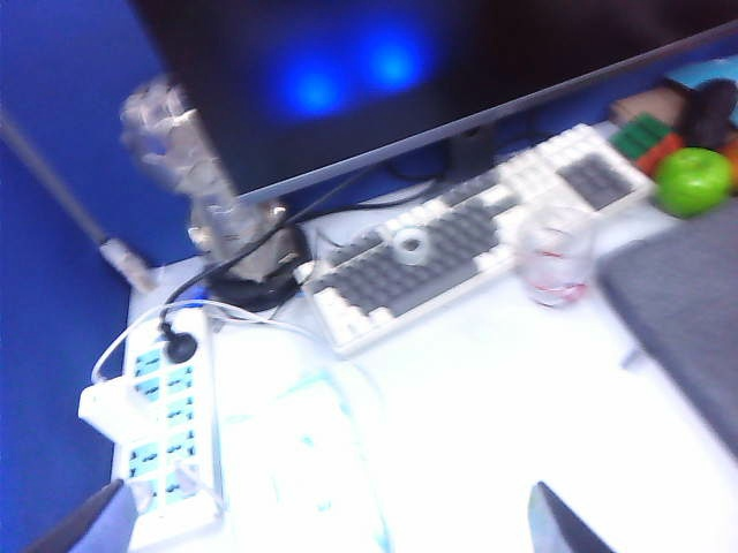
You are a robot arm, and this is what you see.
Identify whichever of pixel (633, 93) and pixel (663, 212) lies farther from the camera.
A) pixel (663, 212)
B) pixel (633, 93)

B

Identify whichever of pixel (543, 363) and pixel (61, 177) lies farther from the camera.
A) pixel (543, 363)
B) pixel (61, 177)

B

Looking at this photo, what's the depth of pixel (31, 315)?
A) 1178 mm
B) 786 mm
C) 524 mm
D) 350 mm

C

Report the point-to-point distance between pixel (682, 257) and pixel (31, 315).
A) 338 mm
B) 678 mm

B

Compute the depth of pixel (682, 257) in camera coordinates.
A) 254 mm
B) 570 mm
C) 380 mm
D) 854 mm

B

